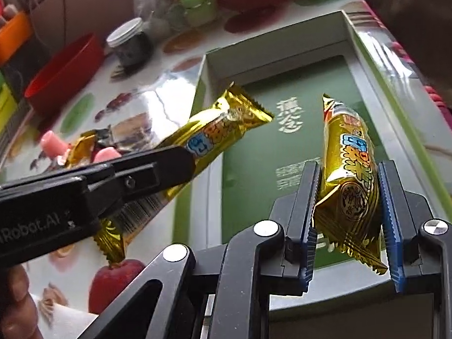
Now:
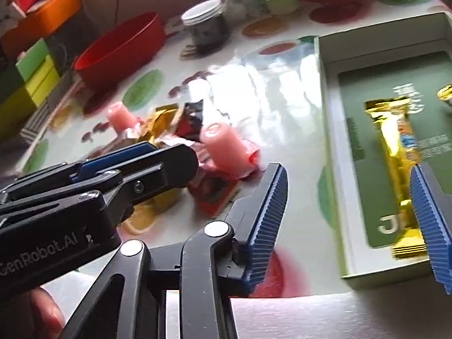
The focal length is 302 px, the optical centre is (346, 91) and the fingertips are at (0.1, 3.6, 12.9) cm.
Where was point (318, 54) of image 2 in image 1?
[202, 70]
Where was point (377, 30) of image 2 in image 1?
[274, 36]
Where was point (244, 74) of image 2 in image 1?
[155, 95]
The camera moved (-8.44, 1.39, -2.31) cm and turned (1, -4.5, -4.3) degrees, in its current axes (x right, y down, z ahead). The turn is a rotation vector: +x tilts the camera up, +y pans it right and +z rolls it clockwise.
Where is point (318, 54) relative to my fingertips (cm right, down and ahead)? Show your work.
In image 1: (202, 70)
Lens distortion: too large to triangulate
Depth by eye ≈ 29.0 cm
Right of the camera = (x − centre x) × depth / focal length = (318 − 346) × 29.0 / 302 = -2.7 cm
Down from the camera = (y − centre y) × depth / focal length = (54 − 91) × 29.0 / 302 = -3.6 cm
From the fingertips = (right, down, depth) − fingertips = (-2.7, -3.6, 29.0) − (0.1, 3.6, 12.9) = (-2.8, -7.2, 16.1) cm
Between the fingers? no
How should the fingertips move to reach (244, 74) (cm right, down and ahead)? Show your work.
In image 1: (155, 95)
Lens distortion: too large to triangulate
Depth by eye ≈ 35.8 cm
Right of the camera ≈ -12.6 cm
Down from the camera ≈ -2.1 cm
From the fingertips = (right, down, depth) − fingertips = (-12.6, -2.1, 35.8) − (0.1, 3.6, 12.9) = (-12.7, -5.7, 22.9) cm
Between the fingers? no
